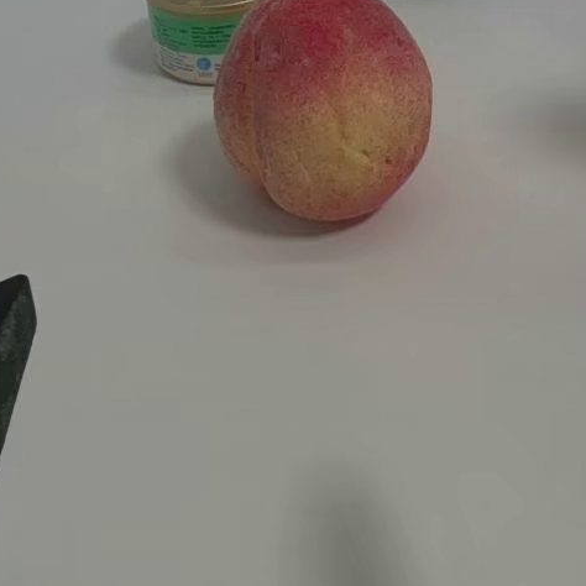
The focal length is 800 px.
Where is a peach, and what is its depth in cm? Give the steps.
Pixel: (323, 82)
Opposite edges: (240, 26), (411, 172)
Apparent span = sqrt((411 - 240)^2 + (172 - 26)^2) = 225 px
Physical span ≈ 7.0 cm
Distance from the camera = focal length * physical span / apparent span = 800 * 7.0 / 225 = 24.9 cm
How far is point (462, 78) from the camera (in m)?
0.34
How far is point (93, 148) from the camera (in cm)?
32.2
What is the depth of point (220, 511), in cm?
20.1
